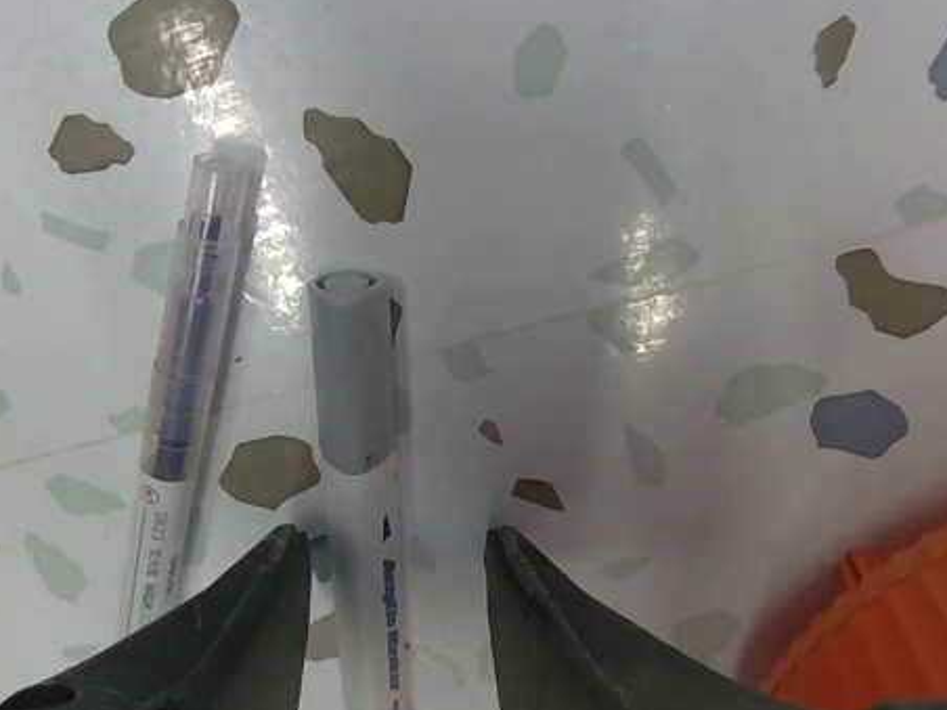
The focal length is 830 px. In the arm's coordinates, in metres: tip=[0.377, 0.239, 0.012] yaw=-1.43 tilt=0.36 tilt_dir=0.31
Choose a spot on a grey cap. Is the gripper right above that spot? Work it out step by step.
Grey cap: at (350, 302)
Going straight down, the gripper lands at: (394, 534)
Error right in the picture ≈ -0.006 m
Error up in the picture ≈ 0.046 m
Picture right, in the arm's axes = (cos(yaw), sin(yaw)) = (cos(-1.43), sin(-1.43)) = (0.140, -0.990)
Picture up, in the arm's axes = (-sin(yaw), cos(yaw)) = (0.990, 0.140)
Move = error right × picture right + error up × picture up = -0.006 × (0.140, -0.990) + 0.046 × (0.990, 0.140) = (0.045, 0.012) m
Goal = tip + move = (0.377, 0.239) + (0.045, 0.012) = (0.422, 0.251) m
Length of the move = √(0.045² + 0.012²) = 0.047 m
Lined up (within 0.02 m)? 0.047 ≥ 0.02, so no
